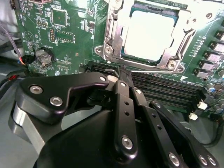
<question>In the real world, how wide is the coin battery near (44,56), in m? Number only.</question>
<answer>0.022</answer>
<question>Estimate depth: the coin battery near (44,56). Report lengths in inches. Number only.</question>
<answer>6.6</answer>
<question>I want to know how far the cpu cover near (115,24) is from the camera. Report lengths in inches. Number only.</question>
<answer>5.2</answer>
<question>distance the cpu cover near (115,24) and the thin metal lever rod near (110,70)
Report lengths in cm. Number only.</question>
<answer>5.1</answer>
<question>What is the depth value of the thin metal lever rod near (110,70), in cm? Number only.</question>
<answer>16.2</answer>
